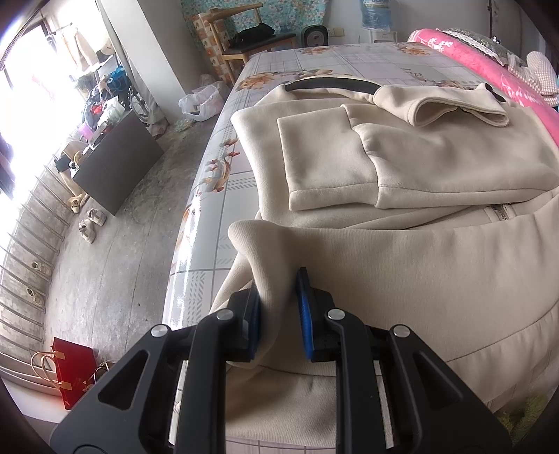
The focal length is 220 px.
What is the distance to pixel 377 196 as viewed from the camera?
134 mm

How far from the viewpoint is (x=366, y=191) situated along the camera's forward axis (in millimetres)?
137

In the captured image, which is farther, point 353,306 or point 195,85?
point 195,85

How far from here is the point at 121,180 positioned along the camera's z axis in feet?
3.401

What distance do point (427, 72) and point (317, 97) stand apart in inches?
11.60

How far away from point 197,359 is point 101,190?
1.379 meters

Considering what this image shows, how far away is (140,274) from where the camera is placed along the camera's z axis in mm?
779

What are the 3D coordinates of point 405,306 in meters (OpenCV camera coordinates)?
(0.071, 0.048, 0.101)

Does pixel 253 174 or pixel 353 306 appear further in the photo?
pixel 253 174

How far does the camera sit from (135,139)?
1022 millimetres

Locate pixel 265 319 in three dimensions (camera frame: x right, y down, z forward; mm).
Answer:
(-7, 45, 92)

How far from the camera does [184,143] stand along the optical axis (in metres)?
1.232

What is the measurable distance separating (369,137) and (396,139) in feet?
0.082

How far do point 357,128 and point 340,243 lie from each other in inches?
4.27

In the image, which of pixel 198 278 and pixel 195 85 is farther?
pixel 195 85

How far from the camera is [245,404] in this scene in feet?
0.290

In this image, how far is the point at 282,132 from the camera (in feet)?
0.591
